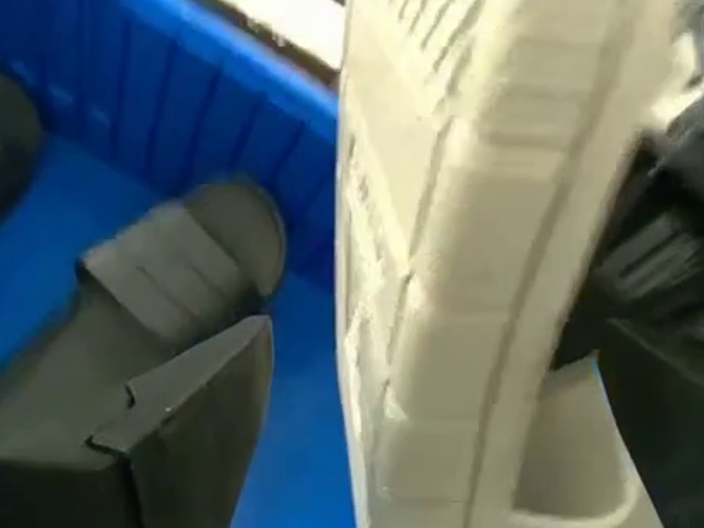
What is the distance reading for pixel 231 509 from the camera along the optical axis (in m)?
0.09

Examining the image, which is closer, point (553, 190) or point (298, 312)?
point (553, 190)

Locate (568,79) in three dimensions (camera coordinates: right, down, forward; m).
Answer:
(0.029, -0.025, 0.071)

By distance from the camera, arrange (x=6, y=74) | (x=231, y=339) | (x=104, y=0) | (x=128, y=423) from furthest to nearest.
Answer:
(x=6, y=74)
(x=104, y=0)
(x=231, y=339)
(x=128, y=423)

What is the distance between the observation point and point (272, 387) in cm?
48.8

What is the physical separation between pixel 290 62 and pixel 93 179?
0.26 m

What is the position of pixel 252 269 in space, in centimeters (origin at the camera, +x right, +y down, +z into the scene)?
(-6.8, 0.3, 39.6)

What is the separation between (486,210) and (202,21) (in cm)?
33.9

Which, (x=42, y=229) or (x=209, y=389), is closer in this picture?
(x=209, y=389)

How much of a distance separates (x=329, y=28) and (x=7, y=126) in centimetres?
39.6

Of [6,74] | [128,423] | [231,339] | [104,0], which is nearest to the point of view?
[128,423]

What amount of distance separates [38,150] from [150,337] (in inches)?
7.40

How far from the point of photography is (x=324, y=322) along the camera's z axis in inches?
20.84

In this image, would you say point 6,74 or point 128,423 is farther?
point 6,74

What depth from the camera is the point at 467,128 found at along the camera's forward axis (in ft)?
0.25

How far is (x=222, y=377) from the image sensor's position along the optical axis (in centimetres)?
8.2

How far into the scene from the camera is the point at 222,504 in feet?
0.28

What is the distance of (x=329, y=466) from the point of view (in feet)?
1.58

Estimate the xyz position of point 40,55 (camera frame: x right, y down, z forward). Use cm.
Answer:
(-22.9, -15.4, 42.7)

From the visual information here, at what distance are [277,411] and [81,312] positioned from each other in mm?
181

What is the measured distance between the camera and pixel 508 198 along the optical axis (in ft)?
0.25

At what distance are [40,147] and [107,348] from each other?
0.18 m

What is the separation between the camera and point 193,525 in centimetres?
7.7
